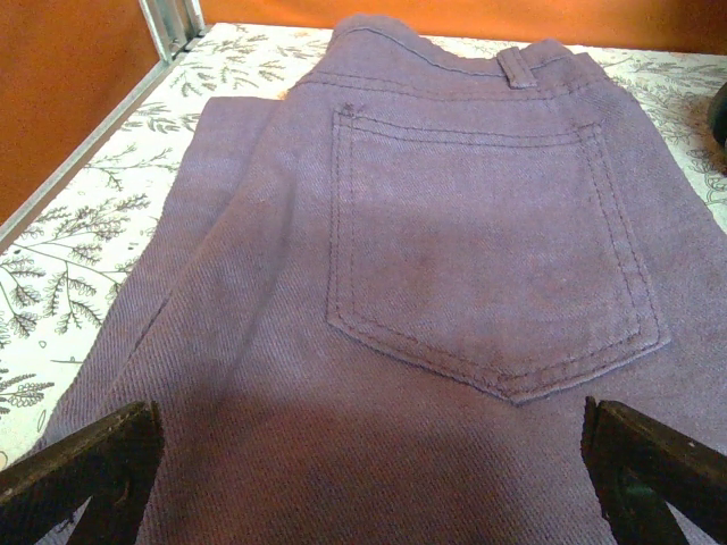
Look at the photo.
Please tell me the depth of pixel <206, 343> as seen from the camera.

5.5 inches

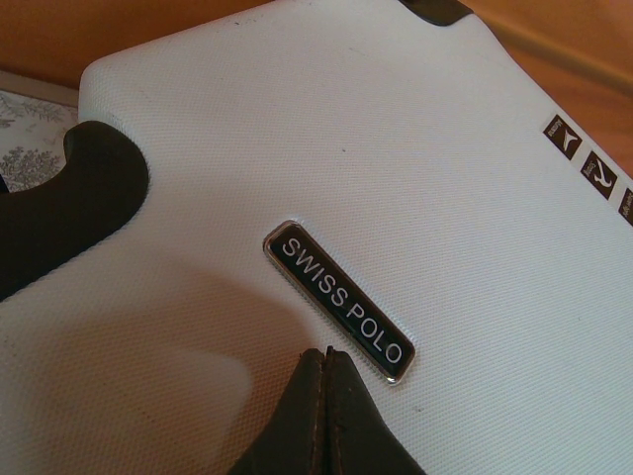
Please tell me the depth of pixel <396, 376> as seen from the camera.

3.8 inches

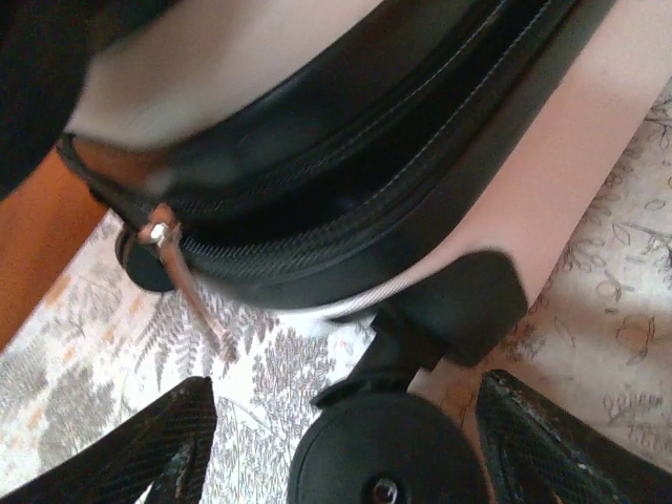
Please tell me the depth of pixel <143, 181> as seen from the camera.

3.9 inches

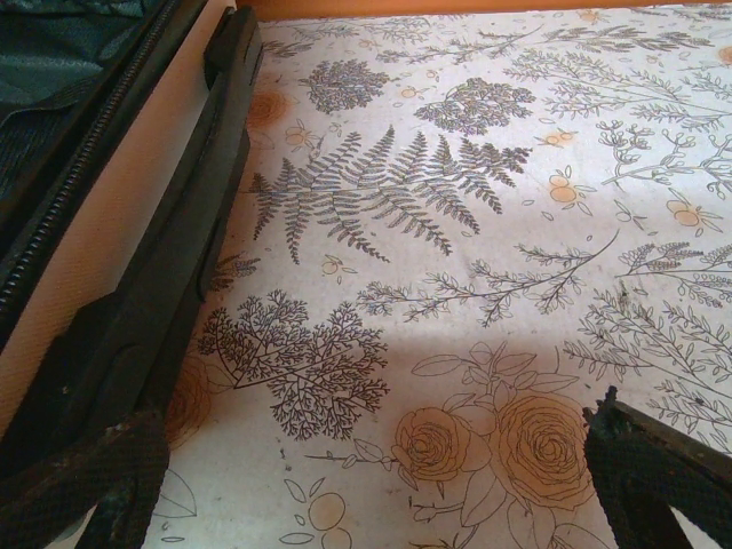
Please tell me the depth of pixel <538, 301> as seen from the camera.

7.6 inches

